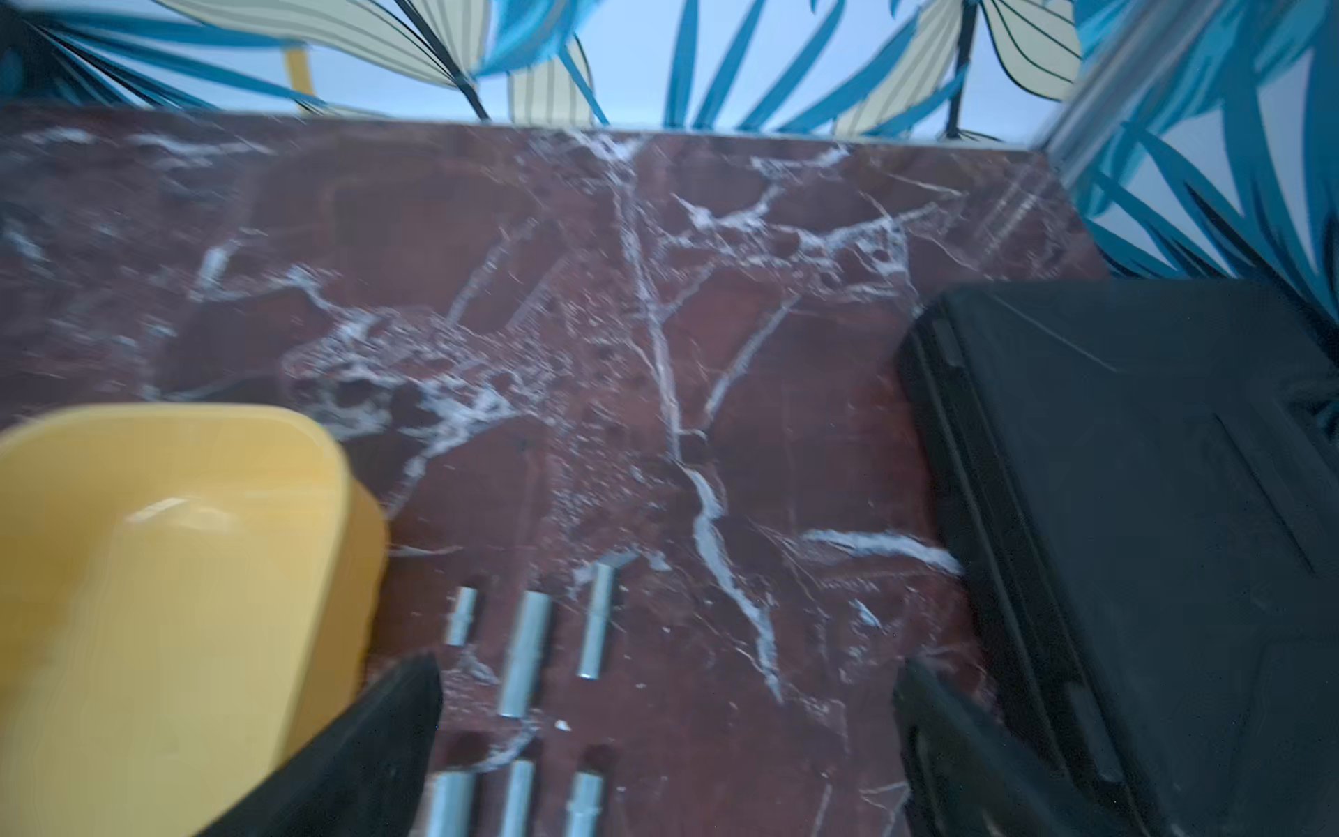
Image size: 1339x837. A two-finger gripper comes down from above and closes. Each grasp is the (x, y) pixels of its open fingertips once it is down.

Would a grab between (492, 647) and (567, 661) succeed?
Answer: Yes

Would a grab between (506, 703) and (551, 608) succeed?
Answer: No

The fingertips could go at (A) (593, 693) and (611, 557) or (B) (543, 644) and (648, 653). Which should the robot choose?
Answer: A

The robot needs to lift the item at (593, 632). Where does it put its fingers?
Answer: [[575, 619], [622, 629]]

